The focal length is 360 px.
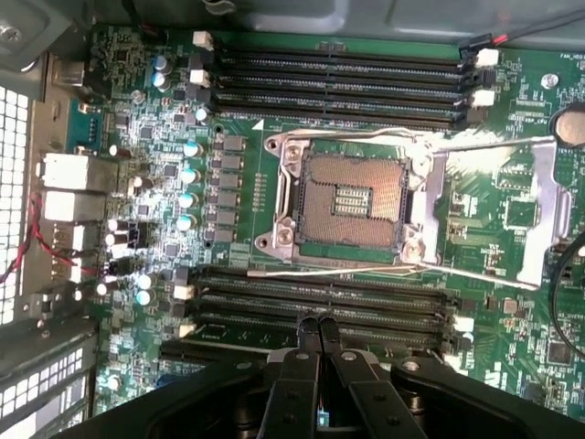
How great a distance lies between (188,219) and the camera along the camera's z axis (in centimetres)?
20.1

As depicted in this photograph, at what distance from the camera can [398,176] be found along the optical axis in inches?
7.76

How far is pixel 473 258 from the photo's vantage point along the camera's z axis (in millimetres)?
197

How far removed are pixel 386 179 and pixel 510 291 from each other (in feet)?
0.30

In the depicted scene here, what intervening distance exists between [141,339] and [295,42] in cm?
19.5

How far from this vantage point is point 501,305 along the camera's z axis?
196mm

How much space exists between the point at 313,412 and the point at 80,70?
20.1 cm

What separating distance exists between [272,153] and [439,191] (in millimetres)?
91

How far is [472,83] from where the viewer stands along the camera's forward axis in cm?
18.2

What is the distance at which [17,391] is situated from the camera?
15.9 centimetres

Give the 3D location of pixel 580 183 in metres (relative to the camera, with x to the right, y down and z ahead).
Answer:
(0.155, -0.022, 0.191)

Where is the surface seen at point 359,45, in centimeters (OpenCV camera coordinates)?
(3.8, -9.9, 19.8)

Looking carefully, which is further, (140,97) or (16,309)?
(140,97)

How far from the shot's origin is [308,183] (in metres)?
0.20

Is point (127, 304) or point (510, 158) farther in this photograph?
point (127, 304)

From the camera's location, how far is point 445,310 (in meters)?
0.19

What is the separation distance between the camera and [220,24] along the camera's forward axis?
20.2 centimetres

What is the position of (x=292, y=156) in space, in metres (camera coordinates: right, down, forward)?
(0.000, -0.037, 0.199)

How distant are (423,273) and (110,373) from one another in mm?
195

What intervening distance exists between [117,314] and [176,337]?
0.04 m

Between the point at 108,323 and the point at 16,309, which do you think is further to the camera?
the point at 108,323
